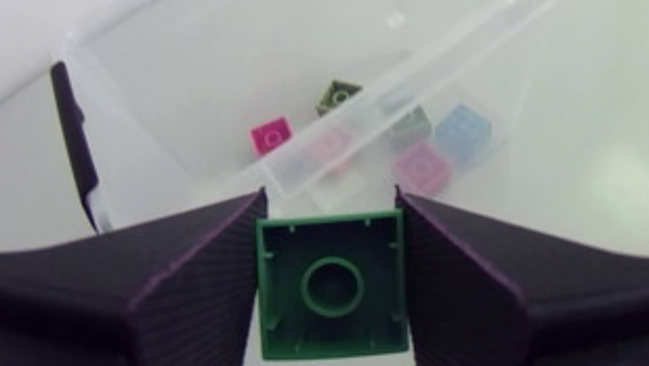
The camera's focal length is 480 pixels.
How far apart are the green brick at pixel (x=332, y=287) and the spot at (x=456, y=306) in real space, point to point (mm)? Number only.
40
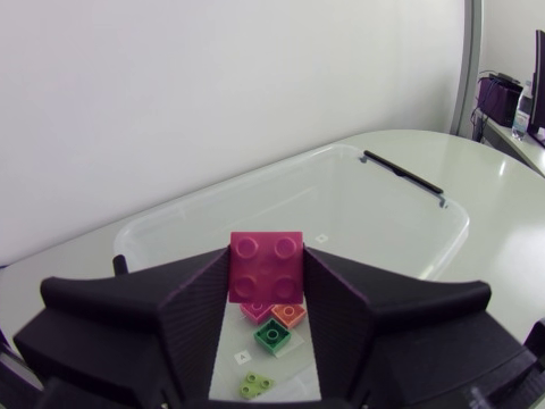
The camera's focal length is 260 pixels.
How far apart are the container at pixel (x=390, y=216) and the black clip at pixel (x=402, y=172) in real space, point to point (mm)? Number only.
59
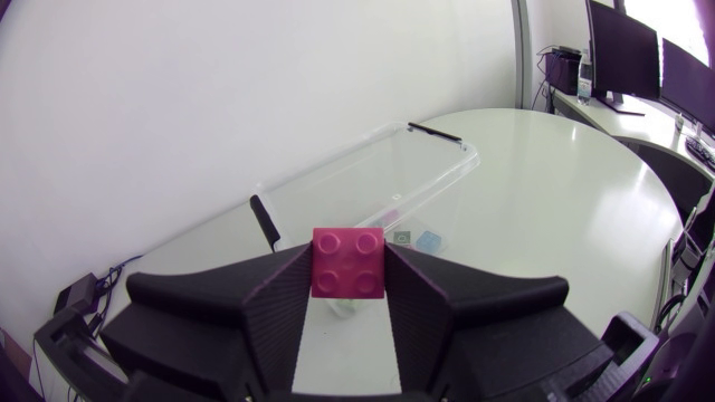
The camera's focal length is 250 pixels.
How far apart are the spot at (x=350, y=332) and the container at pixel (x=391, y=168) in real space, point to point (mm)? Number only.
292
